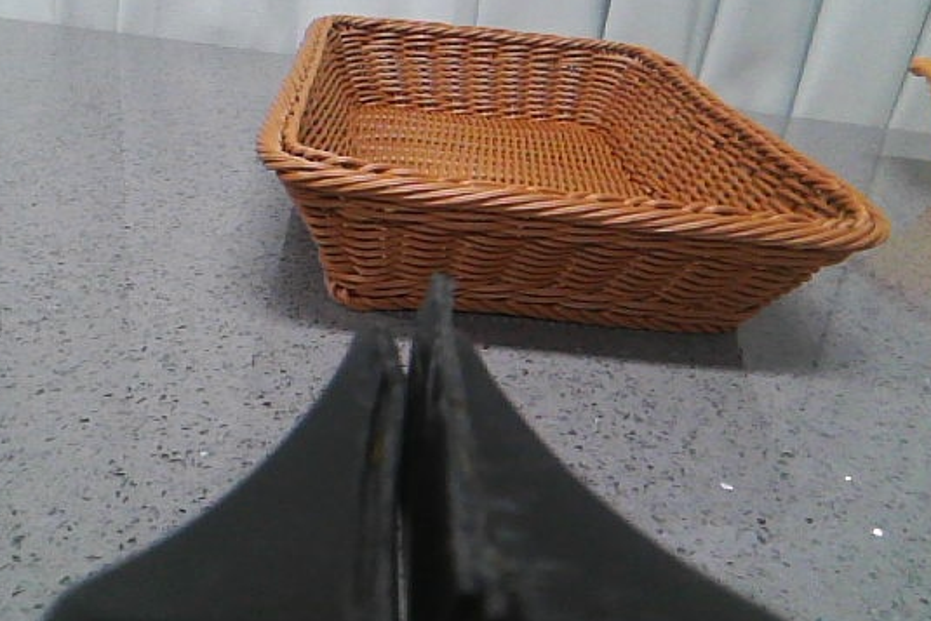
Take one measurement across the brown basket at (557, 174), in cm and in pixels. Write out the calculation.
Actual size ~ 23.9 cm
Opposite edges: (259, 155), (871, 202)
Size in pixels = sqrt((871 - 259)**2 + (202 - 155)**2) = 614 px
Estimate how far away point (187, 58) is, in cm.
71.8
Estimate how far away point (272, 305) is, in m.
0.340
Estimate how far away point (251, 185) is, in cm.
46.2
